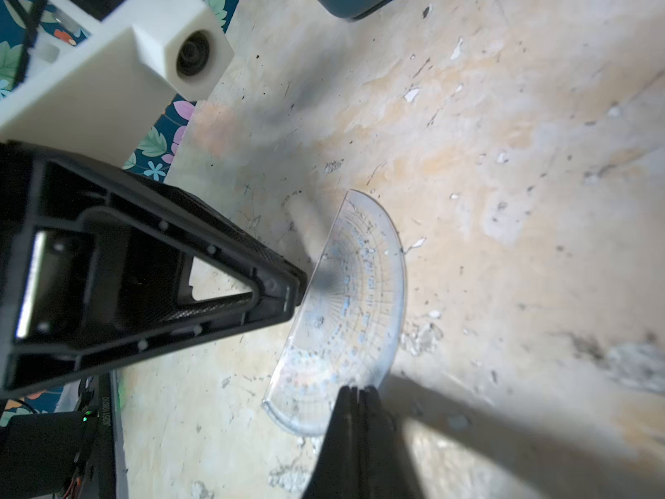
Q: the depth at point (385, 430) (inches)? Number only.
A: 2.8
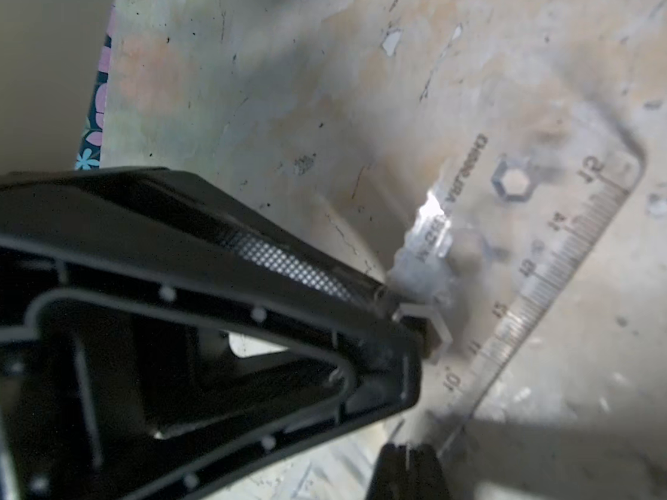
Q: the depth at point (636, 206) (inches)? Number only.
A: 2.4
